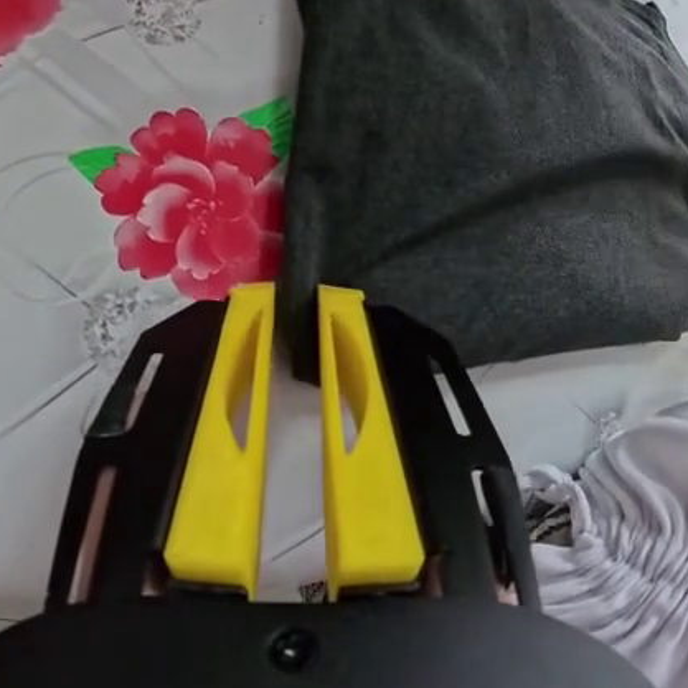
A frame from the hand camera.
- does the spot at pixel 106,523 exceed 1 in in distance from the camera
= Yes
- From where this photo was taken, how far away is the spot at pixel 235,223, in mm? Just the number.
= 187
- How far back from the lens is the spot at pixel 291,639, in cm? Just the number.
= 5.4
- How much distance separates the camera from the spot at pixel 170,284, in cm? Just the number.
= 17.4
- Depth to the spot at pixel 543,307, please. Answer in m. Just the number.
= 0.249
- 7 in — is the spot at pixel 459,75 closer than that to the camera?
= No
